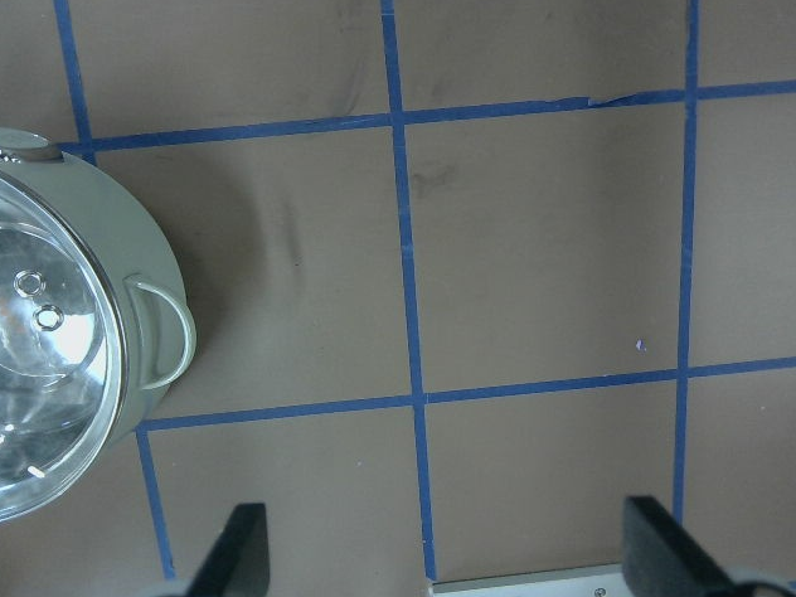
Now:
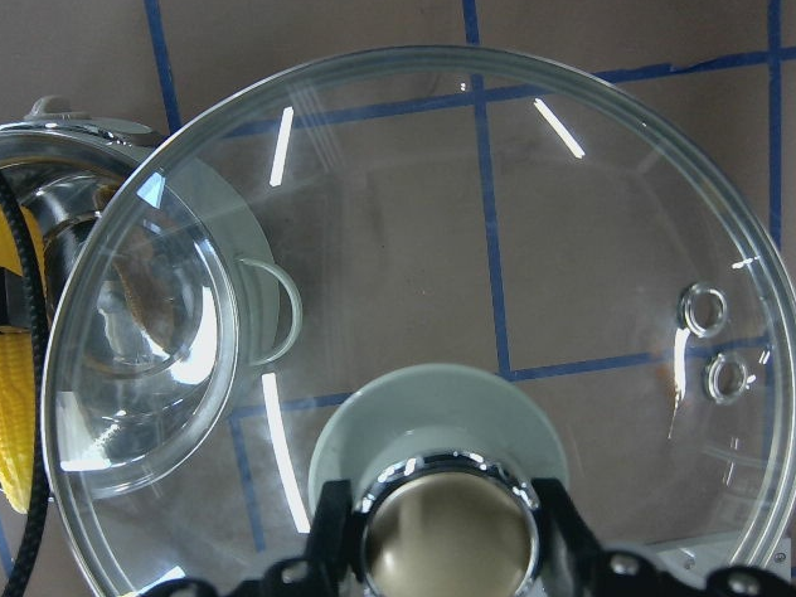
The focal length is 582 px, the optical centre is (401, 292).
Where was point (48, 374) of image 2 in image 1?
moved
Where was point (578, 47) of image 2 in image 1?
[497, 76]
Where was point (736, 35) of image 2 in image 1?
[654, 73]
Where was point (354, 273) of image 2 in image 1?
[266, 292]
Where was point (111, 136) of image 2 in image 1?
out of view
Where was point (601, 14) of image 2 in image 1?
[521, 44]
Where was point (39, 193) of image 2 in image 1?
out of view
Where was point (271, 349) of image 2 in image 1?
[163, 372]
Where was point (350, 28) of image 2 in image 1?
[267, 44]
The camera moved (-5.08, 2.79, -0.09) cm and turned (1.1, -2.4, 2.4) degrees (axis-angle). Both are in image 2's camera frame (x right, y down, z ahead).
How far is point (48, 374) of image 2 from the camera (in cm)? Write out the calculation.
In image 1: it moved, so can't triangulate
Depth by eye ≈ 18.2 cm
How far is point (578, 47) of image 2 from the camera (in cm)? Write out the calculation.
In image 1: (497, 76)
Lens distortion: small
With the camera's turn undone = (497, 76) rotated by (-1.1, 2.4, -2.4) degrees = (513, 83)
Disparity in x = 513 − 578 = -65 px
Pixels from centre = 513 − 401 = 112 px
Depth = (focal length × move right − pixels from centre × move ahead) ÷ disparity = (582 × (-5.08) − 112 × (-0.09)) ÷ (-65) = (-2956.56 − (-10.08)) ÷ (-65) = -2946.48 ÷ (-65) = 45.3 cm
